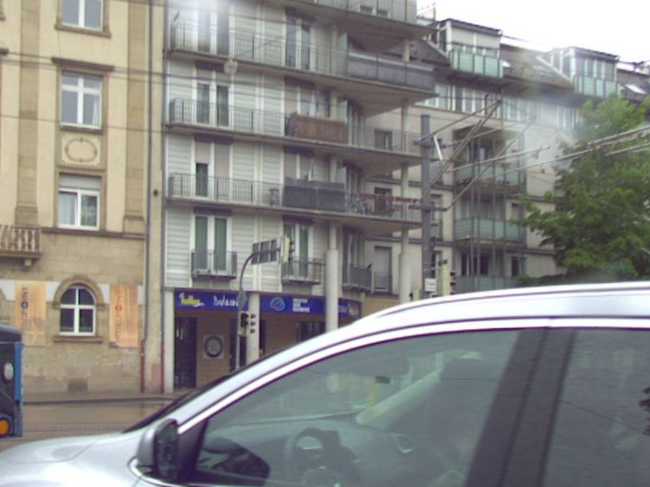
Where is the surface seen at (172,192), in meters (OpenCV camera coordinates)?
(-5.69, -1.90, 32.00)

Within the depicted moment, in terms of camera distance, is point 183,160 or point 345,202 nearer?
point 183,160

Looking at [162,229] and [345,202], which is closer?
[162,229]

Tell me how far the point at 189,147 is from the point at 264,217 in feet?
13.4

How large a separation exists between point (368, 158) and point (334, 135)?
2347mm

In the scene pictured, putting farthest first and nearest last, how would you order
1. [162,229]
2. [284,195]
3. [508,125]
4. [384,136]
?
[508,125] → [384,136] → [284,195] → [162,229]

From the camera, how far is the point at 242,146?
34.2m

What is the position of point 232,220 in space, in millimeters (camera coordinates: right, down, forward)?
(-3602, -878, 33513)

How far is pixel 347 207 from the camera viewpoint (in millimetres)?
37324

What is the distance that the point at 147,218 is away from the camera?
103ft

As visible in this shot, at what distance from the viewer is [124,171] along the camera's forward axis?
31.0 meters

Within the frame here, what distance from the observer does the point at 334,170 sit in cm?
3676

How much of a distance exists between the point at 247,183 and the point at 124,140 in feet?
17.6

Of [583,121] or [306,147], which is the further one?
[583,121]

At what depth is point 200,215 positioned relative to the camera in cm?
3283

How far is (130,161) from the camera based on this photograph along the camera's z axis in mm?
31059

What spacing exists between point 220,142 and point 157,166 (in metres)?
2.96

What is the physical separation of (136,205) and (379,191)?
15.4m

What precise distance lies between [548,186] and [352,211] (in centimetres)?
1539

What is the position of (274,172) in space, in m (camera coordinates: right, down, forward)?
(-2.06, -2.78, 34.95)

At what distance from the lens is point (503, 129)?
4772 centimetres

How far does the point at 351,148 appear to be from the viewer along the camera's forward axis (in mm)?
36314

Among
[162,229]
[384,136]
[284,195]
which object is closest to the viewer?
[162,229]
